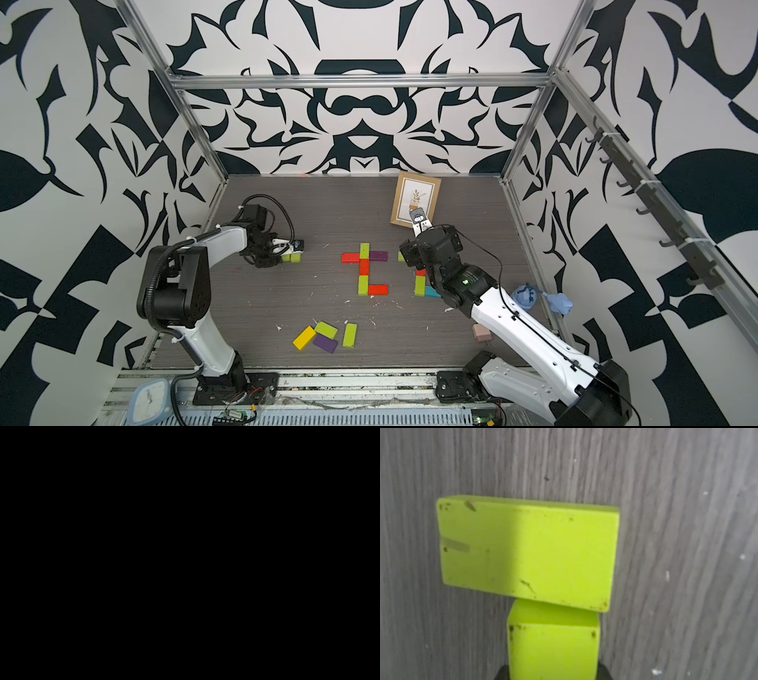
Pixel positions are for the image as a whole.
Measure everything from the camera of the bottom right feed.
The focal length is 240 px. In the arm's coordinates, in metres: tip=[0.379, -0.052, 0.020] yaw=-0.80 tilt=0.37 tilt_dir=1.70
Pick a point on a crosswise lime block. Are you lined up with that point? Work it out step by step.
Crosswise lime block: pixel (529, 551)
Where the gripper would land: (549, 679)
Gap right in the image ≈ -0.004 m
Gap up in the image ≈ 0.052 m
Image right, in the arm's axes = (cos(yaw), sin(yaw)) = (cos(-0.80), sin(-0.80)) = (0.697, -0.717)
Image up, in the arm's axes = (-sin(yaw), cos(yaw)) = (0.717, 0.697)
Move = gap right × image right + gap up × image up = -0.004 × (0.697, -0.717) + 0.052 × (0.717, 0.697) = (0.034, 0.039) m
Target = tip + move = (0.379, -0.052) + (0.034, 0.039) = (0.413, -0.013) m
Length of the move = √(0.034² + 0.039²) = 0.052 m
Lined up (within 0.02 m)? 0.052 ≥ 0.02, so no
